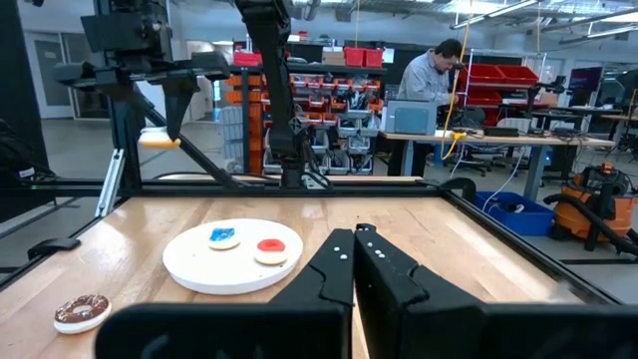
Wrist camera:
Input: Suppose something hits the chocolate donut near column 76, row 319 on the side opposite the tiny red donut near column 269, row 244. Does the chocolate donut near column 76, row 319 move left or right in the image?
Output: right
Input: If a robot misplaced the tiny red donut near column 269, row 244 onto the chocolate donut near column 76, row 319's location, which direction in the image fixes it, right or left?
Output: right
Input: Taking x to grow rightward, would the offset dx = x_object - x_centre for the white plate near column 213, row 272 be negative or positive?
Output: negative
